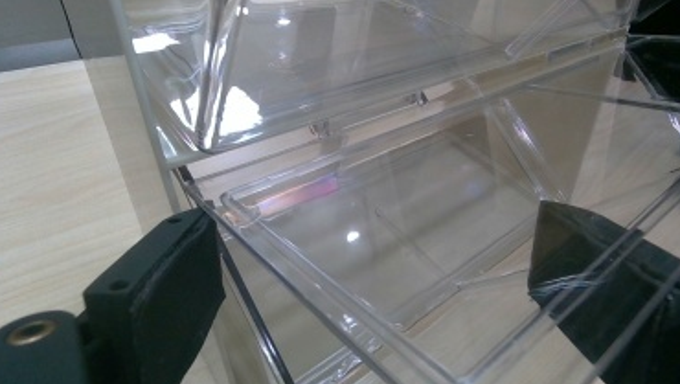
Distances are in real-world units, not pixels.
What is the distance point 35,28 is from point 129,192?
1327 mm

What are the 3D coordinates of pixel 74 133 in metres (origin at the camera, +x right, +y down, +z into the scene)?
(-0.201, -0.045, 0.298)

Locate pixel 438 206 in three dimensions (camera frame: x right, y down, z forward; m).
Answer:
(0.069, 0.010, 0.282)

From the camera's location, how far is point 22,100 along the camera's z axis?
0.321 m

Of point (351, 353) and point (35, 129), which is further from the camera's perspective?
point (35, 129)

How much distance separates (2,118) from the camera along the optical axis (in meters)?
0.301

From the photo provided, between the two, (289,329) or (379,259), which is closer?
(289,329)

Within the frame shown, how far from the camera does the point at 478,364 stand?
0.201 m

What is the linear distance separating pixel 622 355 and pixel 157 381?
0.082m

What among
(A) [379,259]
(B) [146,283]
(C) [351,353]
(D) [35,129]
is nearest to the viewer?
(B) [146,283]

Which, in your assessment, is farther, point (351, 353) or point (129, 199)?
point (129, 199)

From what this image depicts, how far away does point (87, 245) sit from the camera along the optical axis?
227 mm

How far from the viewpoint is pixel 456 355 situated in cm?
20.3

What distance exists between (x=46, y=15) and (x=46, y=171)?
1254 millimetres

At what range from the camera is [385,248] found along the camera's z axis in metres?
0.248

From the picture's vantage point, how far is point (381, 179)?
0.294 metres

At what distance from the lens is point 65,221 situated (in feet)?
0.779

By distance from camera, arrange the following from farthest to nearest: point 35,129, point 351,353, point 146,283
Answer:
point 35,129
point 351,353
point 146,283

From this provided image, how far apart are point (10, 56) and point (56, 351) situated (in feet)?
4.968

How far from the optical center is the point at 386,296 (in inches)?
8.80

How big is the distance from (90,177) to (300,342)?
18.5 centimetres

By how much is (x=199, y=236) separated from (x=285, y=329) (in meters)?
0.133

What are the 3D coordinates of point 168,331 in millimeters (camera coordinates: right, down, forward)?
(-32, 26, 72)
